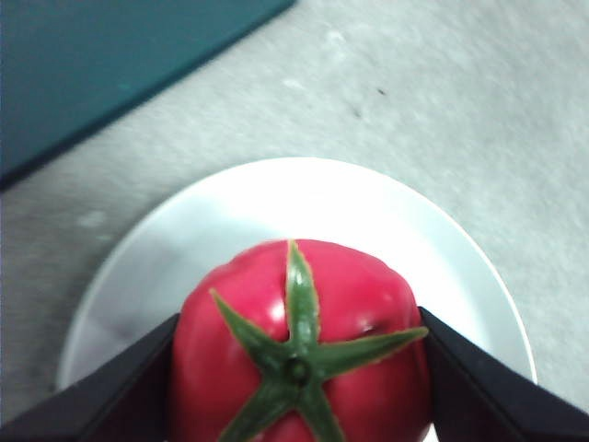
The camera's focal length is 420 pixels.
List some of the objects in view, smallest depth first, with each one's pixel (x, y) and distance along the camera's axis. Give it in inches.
white plate: [147, 278], 6.8 in
dark teal object: [70, 68], 8.1 in

